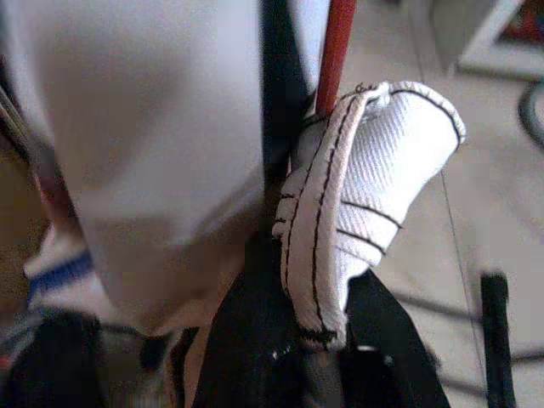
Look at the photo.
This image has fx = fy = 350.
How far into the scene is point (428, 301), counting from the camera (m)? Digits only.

0.77

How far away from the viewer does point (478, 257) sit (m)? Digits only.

0.82

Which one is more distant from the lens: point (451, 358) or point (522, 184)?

point (522, 184)

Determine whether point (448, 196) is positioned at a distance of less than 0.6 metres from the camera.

no

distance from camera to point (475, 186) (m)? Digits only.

0.90

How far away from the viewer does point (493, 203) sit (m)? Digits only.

0.88

